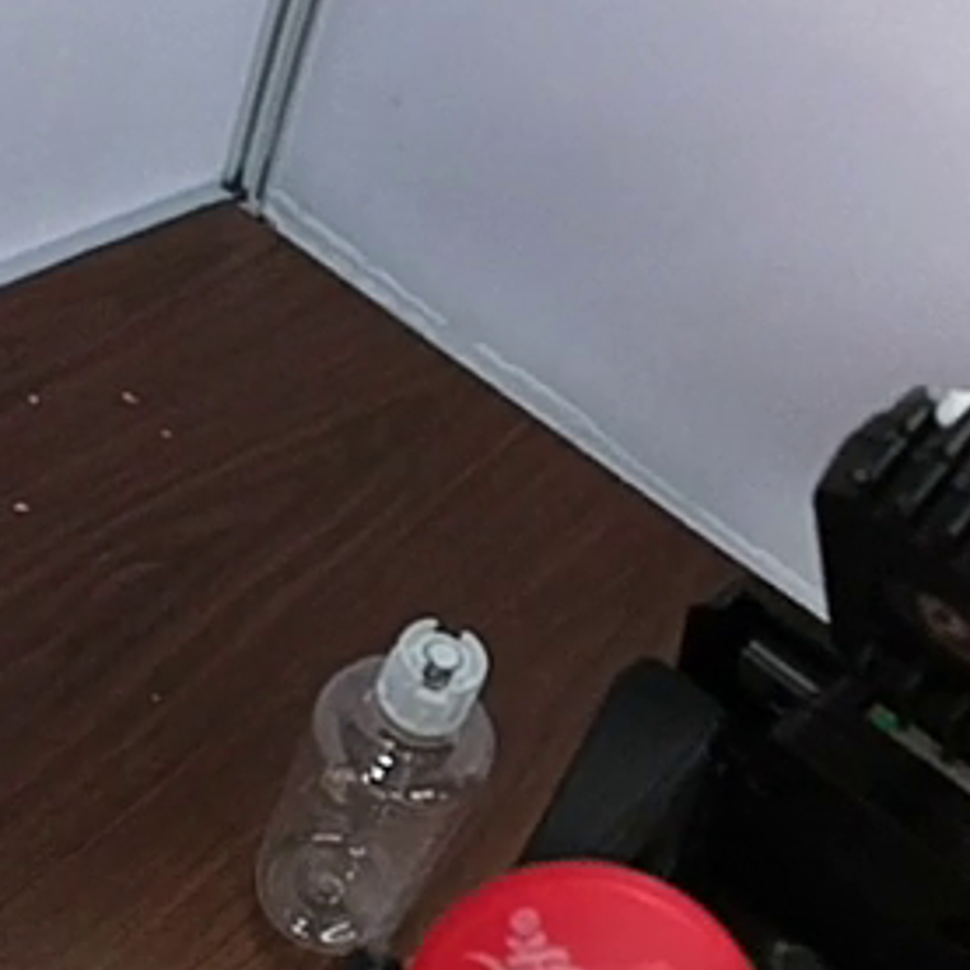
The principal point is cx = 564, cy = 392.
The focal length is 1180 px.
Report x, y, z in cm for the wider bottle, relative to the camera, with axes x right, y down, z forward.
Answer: [-5.7, 12.3, 39.0]
